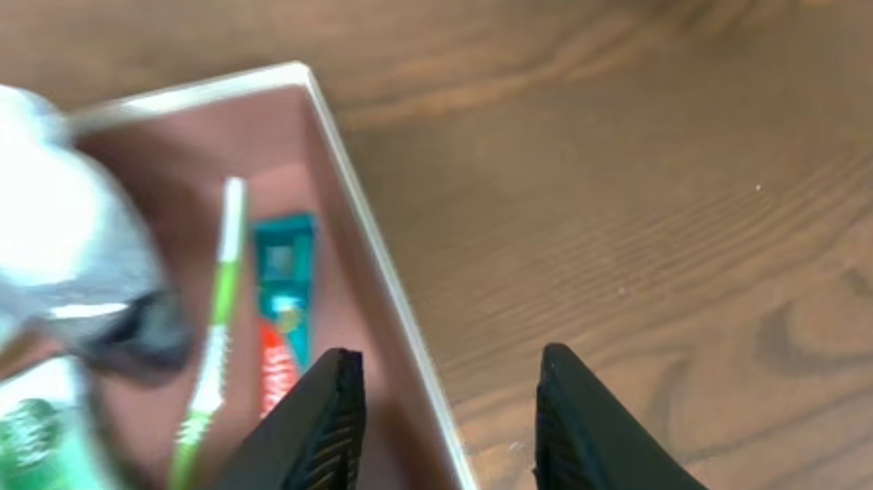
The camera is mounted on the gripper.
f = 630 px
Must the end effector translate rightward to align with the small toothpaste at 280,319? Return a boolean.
False

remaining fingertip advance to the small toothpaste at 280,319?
Ignoring sideways offset, the small toothpaste at 280,319 is ahead of the fingertips along the tool axis by 16.5 centimetres.

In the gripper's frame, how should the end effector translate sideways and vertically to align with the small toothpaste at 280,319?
The sideways and vertical offset from the gripper's axis to the small toothpaste at 280,319 is 7.3 centimetres to the left and 13.1 centimetres down.

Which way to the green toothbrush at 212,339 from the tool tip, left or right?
Compared with the jaws, the green toothbrush at 212,339 is off to the left.

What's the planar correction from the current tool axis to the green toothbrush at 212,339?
The alignment correction needed for the green toothbrush at 212,339 in the gripper's own frame is 10.6 centimetres to the left and 13.9 centimetres down.

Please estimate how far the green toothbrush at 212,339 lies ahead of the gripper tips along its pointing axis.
The along-axis distance from the fingertips to the green toothbrush at 212,339 works out to 16.1 centimetres.

